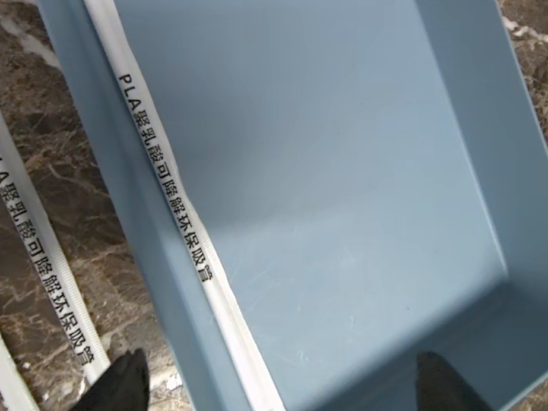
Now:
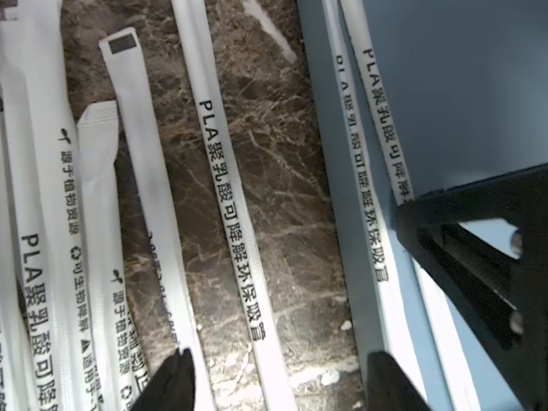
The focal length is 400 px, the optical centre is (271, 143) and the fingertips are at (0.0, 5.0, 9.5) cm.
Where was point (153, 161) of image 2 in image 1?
out of view
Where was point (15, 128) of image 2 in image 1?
out of view
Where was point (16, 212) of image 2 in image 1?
out of view
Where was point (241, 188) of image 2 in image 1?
[48, 222]
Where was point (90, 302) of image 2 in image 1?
out of view
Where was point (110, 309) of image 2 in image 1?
out of view
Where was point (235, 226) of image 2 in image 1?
[42, 261]
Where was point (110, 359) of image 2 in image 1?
out of view
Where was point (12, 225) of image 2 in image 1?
out of view
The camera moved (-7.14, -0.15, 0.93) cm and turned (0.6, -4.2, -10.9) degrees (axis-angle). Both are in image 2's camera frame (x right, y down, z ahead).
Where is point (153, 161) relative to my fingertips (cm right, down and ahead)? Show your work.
In image 1: out of view, so can't triangulate
Depth ~ 14.8 cm
Right of the camera = (x - centre x) * depth / focal length = (153 - 271) * 14.8 / 400 = -4.4 cm
Down from the camera = (y - centre y) * depth / focal length = (161 - 143) * 14.8 / 400 = 0.7 cm
Offset = (right, down, depth) - fingertips = (-4.4, 0.7, 14.8) - (0.0, 5.0, 9.5) = (-4.4, -4.3, 5.3) cm
Between the fingers? no
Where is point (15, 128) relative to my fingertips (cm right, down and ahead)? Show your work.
In image 1: out of view, so can't triangulate
Depth ~ 13.3 cm
Right of the camera = (x - centre x) * depth / focal length = (15 - 271) * 13.3 / 400 = -8.5 cm
Down from the camera = (y - centre y) * depth / focal length = (128 - 143) * 13.3 / 400 = -0.5 cm
Offset = (right, down, depth) - fingertips = (-8.5, -0.5, 13.3) - (0.0, 5.0, 9.5) = (-8.5, -5.5, 3.8) cm
Between the fingers? no
